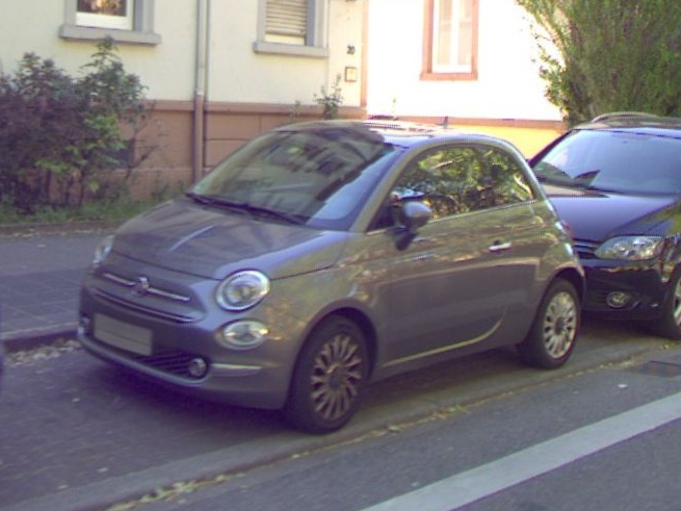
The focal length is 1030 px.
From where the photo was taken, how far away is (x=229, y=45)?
43.2 feet

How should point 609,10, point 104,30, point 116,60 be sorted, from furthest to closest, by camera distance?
1. point 609,10
2. point 116,60
3. point 104,30

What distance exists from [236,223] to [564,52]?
1596cm

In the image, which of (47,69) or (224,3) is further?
(224,3)

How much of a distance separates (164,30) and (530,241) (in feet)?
23.6

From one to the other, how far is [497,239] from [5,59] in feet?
21.9

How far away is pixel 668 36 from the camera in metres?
18.8

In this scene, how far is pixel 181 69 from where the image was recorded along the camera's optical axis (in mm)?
12778

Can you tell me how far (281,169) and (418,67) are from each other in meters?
16.8

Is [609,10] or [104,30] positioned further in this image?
[609,10]

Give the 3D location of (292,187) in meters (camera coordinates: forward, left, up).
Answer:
(6.03, 0.29, 0.38)

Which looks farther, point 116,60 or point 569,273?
point 116,60

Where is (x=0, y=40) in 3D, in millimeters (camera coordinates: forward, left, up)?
(10722, 3703, 2231)

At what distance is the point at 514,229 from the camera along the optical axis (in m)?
6.43

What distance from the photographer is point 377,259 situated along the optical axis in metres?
5.52

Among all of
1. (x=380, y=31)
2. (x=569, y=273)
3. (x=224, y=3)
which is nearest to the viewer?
(x=569, y=273)

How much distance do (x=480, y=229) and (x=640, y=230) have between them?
97.5 inches

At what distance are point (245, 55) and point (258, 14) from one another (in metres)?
0.57

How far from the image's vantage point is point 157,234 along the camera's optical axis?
5497mm

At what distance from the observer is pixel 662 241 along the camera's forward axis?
323 inches

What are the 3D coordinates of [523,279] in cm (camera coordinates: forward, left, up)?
(671, -109, -12)

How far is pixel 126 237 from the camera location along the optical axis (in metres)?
5.53

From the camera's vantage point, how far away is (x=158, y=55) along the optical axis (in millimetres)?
12471
